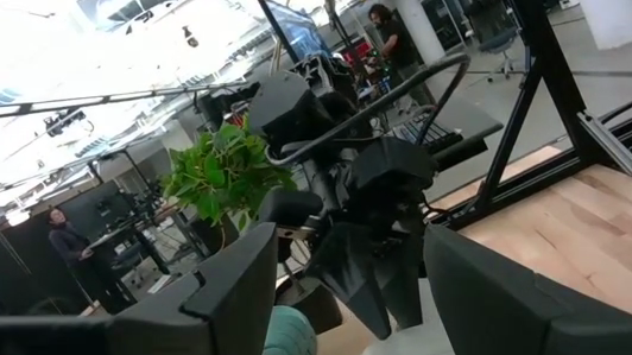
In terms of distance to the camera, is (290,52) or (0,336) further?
(290,52)

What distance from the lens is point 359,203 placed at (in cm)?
29.2

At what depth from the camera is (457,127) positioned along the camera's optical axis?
4.259 ft

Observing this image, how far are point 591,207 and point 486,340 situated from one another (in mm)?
750

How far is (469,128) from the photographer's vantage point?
48.25 inches

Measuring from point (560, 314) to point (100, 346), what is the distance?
0.06 metres

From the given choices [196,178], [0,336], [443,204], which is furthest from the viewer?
[443,204]

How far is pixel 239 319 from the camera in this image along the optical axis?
0.228ft

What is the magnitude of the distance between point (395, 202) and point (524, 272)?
223mm

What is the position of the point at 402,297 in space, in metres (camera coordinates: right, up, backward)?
(0.062, -0.086, -0.277)

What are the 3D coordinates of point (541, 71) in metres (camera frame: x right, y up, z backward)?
(0.417, 0.196, -0.704)

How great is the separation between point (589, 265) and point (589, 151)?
31.6cm

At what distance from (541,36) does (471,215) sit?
14.59 inches

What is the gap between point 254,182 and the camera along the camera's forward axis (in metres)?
0.58

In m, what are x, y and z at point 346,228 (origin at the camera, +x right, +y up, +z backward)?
(0.022, -0.037, -0.278)

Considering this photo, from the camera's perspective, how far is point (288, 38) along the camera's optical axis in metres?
1.00

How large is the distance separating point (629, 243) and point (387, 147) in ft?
1.63

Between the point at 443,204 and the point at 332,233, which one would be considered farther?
the point at 443,204

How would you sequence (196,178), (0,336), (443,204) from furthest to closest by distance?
1. (443,204)
2. (196,178)
3. (0,336)

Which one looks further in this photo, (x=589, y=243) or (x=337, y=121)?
(x=589, y=243)

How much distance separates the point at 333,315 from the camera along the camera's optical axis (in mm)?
704

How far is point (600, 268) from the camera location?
546 mm

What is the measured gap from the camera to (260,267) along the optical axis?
8.3cm
